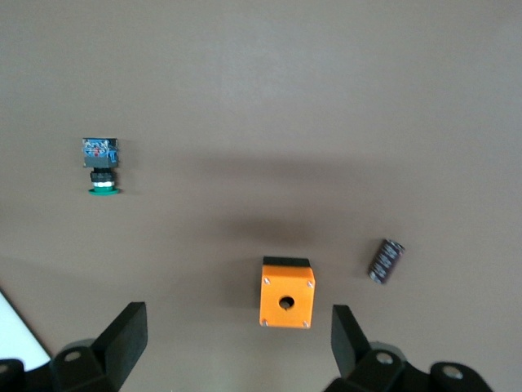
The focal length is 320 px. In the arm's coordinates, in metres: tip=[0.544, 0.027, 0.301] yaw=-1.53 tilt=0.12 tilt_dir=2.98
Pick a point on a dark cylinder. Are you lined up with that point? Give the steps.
Dark cylinder: at (390, 251)
Where the gripper would land: (258, 189)
Gap right in the image ≈ 0.191 m
Gap up in the image ≈ -0.090 m
Image right, in the arm's axes = (cos(yaw), sin(yaw)) = (cos(-1.53), sin(-1.53)) = (0.041, -0.999)
Image up, in the arm's axes = (-sin(yaw), cos(yaw)) = (0.999, 0.041)
Move = gap right × image right + gap up × image up = 0.191 × (0.041, -0.999) + (-0.090) × (0.999, 0.041) = (-0.082, -0.194) m
Target = tip + move = (0.544, 0.027) + (-0.082, -0.194) = (0.462, -0.167) m
Length of the move = √((-0.082)² + (-0.194)²) = 0.211 m
Lined up (within 0.02 m)? 0.211 ≥ 0.02, so no
